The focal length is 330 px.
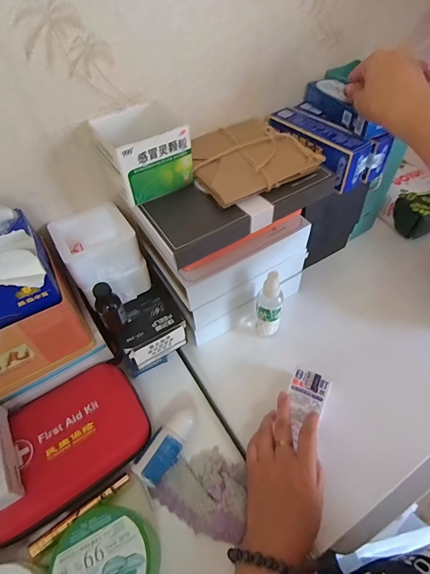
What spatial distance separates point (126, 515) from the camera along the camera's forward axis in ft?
1.139

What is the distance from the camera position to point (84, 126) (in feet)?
1.235

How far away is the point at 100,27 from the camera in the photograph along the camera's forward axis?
0.322 meters

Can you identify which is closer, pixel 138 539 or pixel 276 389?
pixel 138 539

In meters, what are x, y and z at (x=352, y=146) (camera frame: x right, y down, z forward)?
(0.175, -0.180, 0.423)

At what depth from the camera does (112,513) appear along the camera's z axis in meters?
0.345

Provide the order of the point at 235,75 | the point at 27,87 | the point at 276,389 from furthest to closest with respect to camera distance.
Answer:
the point at 276,389 → the point at 235,75 → the point at 27,87

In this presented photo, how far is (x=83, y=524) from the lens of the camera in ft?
1.122

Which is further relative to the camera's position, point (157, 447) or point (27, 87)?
point (157, 447)

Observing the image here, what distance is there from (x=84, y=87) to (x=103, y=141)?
0.054 metres

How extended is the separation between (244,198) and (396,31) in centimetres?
42.1

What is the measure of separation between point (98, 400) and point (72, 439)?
5.1 centimetres

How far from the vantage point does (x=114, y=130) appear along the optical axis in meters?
0.382

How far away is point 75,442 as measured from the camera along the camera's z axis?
396 millimetres

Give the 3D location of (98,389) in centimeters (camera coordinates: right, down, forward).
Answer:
(-15.3, 13.3, 43.3)

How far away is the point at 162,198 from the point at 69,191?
0.390 ft

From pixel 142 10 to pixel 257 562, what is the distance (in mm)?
559

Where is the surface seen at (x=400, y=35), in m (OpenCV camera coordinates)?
(0.301, -0.406, 0.535)

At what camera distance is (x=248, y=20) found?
1.307 feet

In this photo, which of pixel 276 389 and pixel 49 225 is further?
pixel 276 389

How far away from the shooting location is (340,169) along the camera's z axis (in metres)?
0.438

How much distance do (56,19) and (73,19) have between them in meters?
0.015

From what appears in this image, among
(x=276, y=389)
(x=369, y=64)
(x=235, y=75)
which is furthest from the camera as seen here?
(x=276, y=389)
